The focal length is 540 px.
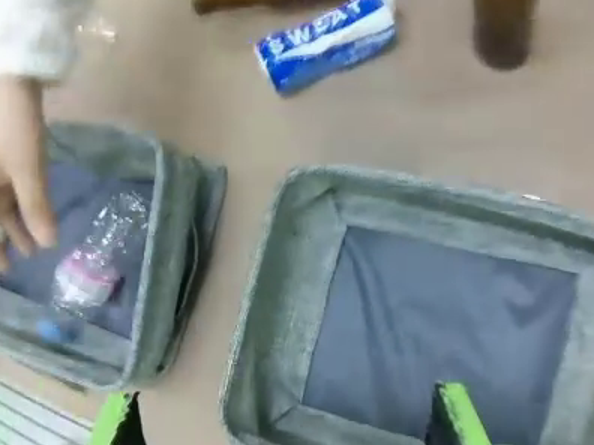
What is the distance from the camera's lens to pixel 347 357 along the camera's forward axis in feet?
1.44

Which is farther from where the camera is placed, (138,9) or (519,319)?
(138,9)

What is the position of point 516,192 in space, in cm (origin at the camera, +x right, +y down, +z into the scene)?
(18.6, -2.6, 43.2)

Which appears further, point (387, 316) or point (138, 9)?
point (138, 9)

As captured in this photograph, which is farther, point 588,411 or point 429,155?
point 429,155

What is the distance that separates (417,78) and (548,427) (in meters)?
0.32

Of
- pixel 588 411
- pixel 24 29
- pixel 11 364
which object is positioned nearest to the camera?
pixel 24 29

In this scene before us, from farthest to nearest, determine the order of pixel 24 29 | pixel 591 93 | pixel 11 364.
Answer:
pixel 11 364 > pixel 591 93 > pixel 24 29

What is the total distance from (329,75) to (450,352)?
0.897ft

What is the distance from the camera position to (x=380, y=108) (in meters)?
0.48

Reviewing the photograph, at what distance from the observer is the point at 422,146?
0.46 meters

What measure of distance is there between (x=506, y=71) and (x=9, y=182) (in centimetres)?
42.1

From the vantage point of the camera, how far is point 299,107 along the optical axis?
501 millimetres

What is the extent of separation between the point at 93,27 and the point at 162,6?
97 millimetres

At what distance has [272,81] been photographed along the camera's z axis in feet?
1.55

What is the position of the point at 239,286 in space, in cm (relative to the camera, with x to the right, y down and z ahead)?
(-5.2, 5.8, 48.4)

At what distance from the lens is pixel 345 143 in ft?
1.58

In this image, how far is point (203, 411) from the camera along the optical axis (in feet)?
1.54

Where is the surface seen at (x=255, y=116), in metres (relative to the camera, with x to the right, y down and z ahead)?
(-0.039, -0.103, 0.512)

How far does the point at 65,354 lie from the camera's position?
47.9 centimetres

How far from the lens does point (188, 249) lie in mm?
465

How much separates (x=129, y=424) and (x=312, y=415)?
33.4 centimetres

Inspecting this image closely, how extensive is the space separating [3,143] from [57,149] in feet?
0.54
